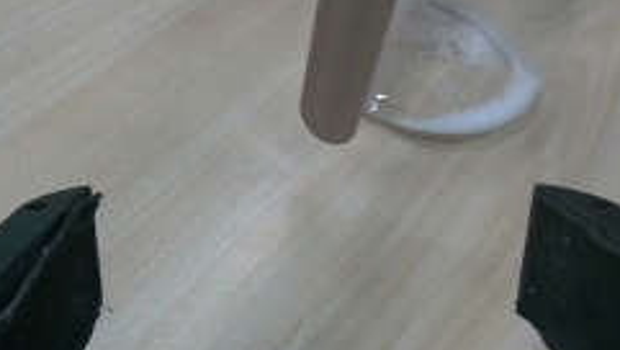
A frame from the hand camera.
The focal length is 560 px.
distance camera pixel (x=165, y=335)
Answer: 14.1 cm
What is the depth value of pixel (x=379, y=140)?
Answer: 18.9 cm
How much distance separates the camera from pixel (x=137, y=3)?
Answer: 21.9 cm
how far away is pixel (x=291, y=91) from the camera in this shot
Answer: 19.8 cm
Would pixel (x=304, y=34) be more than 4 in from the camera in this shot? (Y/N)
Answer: Y
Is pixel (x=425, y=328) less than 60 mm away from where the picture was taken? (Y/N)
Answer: N
